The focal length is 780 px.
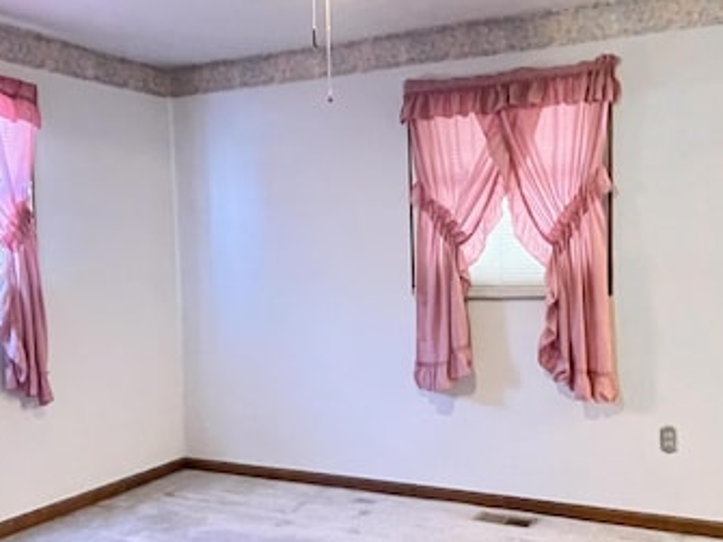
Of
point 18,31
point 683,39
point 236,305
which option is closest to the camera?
point 683,39

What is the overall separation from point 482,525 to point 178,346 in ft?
7.40

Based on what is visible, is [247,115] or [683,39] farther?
[247,115]

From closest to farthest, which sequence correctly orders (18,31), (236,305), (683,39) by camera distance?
(683,39)
(18,31)
(236,305)

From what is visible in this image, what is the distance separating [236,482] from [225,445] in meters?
0.30

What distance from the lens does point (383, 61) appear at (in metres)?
4.12

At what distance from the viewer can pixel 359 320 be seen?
169 inches

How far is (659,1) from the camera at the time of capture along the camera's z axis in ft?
11.2

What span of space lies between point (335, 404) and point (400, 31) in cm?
205

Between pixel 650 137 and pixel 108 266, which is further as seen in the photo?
pixel 108 266

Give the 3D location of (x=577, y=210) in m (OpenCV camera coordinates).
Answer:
(1.01, -0.28, 3.54)

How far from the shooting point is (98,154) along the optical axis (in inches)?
173

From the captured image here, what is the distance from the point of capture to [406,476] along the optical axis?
4163 mm

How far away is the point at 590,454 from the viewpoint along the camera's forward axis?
3646 mm

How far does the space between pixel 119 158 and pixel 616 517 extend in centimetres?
327

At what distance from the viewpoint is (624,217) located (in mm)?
3503

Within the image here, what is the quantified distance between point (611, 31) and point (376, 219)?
1.52m

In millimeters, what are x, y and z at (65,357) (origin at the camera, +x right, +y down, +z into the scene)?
(-1531, 454, 4215)

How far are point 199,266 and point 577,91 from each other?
98.5 inches

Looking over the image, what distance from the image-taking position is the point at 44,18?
381cm

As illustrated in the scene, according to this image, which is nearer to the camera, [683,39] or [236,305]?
[683,39]

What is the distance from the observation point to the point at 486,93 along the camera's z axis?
3743mm

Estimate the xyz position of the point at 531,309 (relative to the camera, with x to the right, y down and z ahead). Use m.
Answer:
(0.85, 0.19, 3.79)
